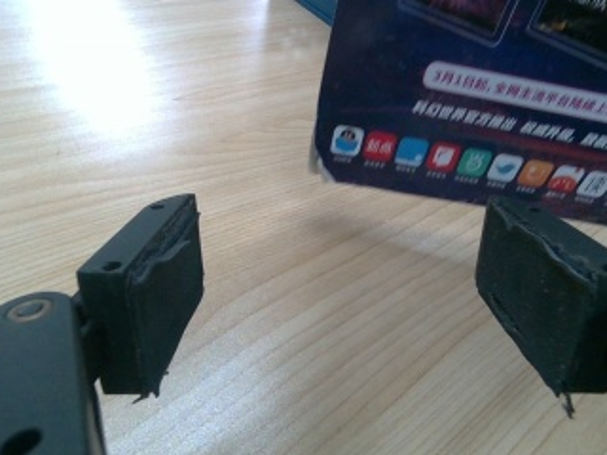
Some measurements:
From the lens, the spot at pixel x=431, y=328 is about 7 inches away.
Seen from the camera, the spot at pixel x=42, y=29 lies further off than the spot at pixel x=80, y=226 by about 5 inches.
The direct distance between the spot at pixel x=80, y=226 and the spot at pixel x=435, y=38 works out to 7 inches.
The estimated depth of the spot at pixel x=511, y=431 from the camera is 6 inches.
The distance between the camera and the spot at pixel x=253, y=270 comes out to 8 inches.
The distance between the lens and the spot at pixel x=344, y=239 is 9 inches.
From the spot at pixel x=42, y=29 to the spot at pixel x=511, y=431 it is 16 inches.
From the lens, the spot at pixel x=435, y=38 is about 6 inches away.
